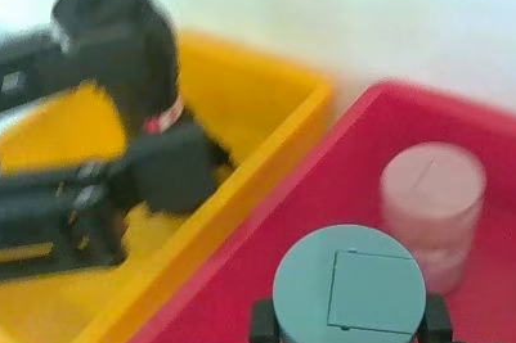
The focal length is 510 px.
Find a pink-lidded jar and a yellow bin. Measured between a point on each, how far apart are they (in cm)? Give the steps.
Pink-lidded jar: pixel (434, 183), depth ≈ 25.2 cm
Yellow bin: pixel (53, 330), depth ≈ 31.4 cm
Gap in the image plane ≈ 24.1 cm
Depth gap = 31.4 - 25.2 = 6.2 cm
Total distance = √(gap in the image plane² + depth gap²) = √(24.1² + 6.2²) = 24.9 cm
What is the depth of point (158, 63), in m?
0.264
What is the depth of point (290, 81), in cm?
34.4
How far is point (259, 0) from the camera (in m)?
0.345
